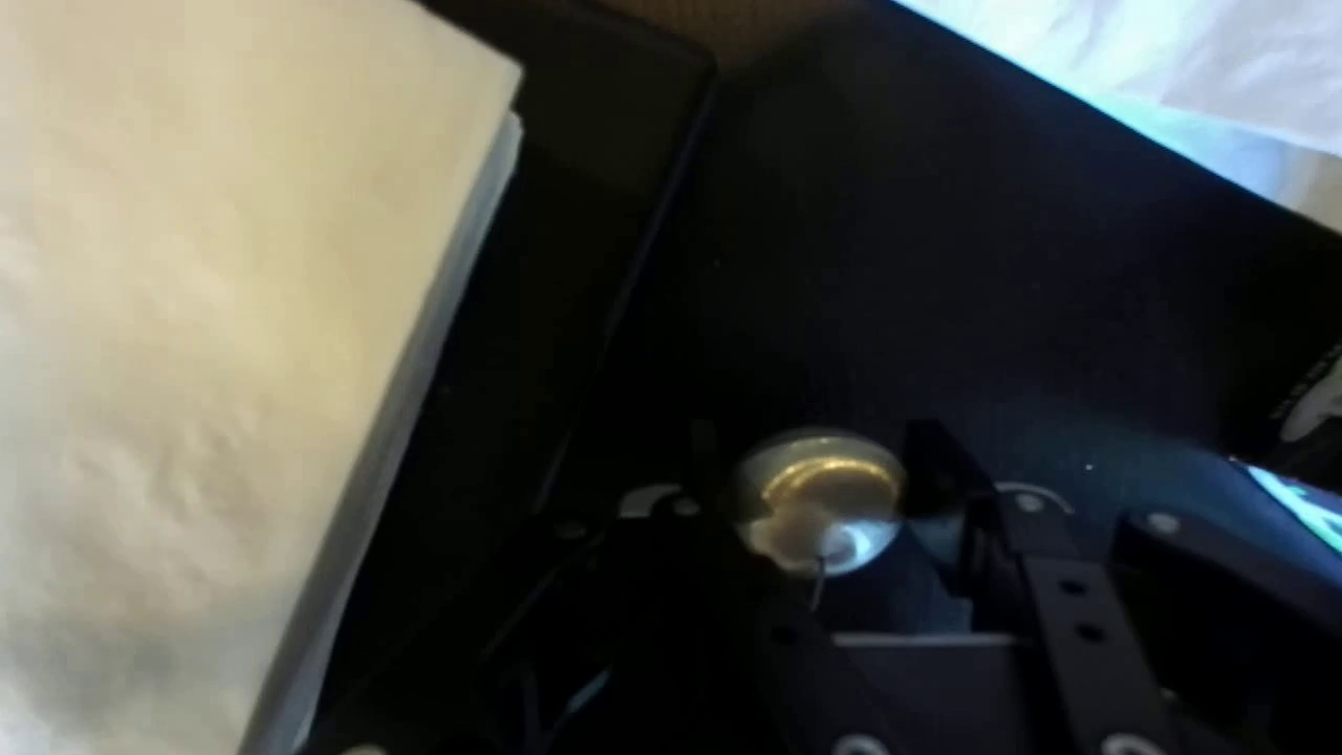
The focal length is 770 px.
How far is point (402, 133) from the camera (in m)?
0.092
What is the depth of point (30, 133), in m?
0.087
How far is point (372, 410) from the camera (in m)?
0.092
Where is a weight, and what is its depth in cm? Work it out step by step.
Pixel: (829, 508)
Edge pixels: (818, 429), (818, 578)
Apparent span = 578 - 429 = 149 px
Actual span ~ 3.1 cm
Distance from the camera = focal length * actual span / apparent span = 770 * 3.1 / 149 = 16.0 cm
